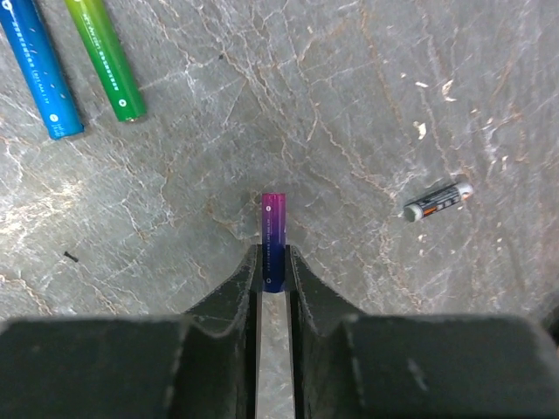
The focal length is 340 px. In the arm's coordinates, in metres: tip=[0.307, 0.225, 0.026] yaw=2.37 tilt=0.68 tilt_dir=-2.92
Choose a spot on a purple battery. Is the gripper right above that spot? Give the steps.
Purple battery: pixel (272, 201)
Spot straight below the gripper: (272, 251)
Offset right in the image ≈ 0.000 m
Offset up in the image ≈ 0.023 m
Image right, in the arm's axes = (cos(yaw), sin(yaw)) = (cos(2.37), sin(2.37)) = (-0.717, 0.697)
Image up, in the arm's axes = (-sin(yaw), cos(yaw)) = (-0.697, -0.717)
Move = offset right × image right + offset up × image up = 0.000 × (-0.717, 0.697) + 0.023 × (-0.697, -0.717) = (-0.016, -0.016) m
Target = tip + move = (0.307, 0.225) + (-0.016, -0.016) = (0.291, 0.209) m
Length of the move = √((-0.016)² + (-0.016)²) = 0.023 m
Lined up (within 0.02 m)? 0.023 ≥ 0.02, so no
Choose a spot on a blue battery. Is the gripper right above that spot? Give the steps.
Blue battery: pixel (20, 19)
Spot straight below the gripper: (272, 251)
Offset right in the image ≈ -0.075 m
Offset up in the image ≈ 0.086 m
Image right, in the arm's axes = (cos(yaw), sin(yaw)) = (cos(2.37), sin(2.37)) = (-0.717, 0.697)
Image up, in the arm's axes = (-sin(yaw), cos(yaw)) = (-0.697, -0.717)
Move = offset right × image right + offset up × image up = -0.075 × (-0.717, 0.697) + 0.086 × (-0.697, -0.717) = (-0.006, -0.114) m
Target = tip + move = (0.307, 0.225) + (-0.006, -0.114) = (0.301, 0.111) m
Length of the move = √((-0.006)² + (-0.114)²) = 0.114 m
Lined up (within 0.02 m)? 0.114 ≥ 0.02, so no
